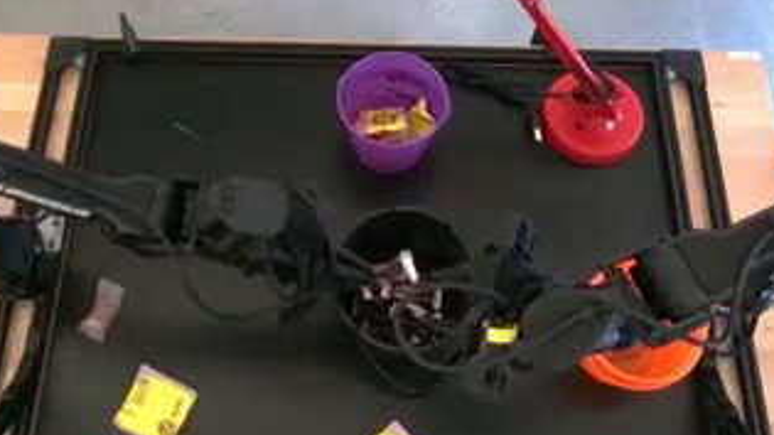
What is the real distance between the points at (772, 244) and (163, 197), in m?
0.551
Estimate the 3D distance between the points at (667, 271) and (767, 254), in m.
0.083
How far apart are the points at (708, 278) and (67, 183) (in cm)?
57.1
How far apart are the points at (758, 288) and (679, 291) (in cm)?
31.2
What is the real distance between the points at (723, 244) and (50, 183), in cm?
59.4
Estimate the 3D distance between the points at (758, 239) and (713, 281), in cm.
5.4
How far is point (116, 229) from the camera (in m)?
0.748
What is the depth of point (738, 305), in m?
0.911
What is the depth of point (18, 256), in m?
0.903
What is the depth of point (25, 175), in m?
0.709
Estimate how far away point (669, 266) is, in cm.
64.9
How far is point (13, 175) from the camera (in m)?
0.703
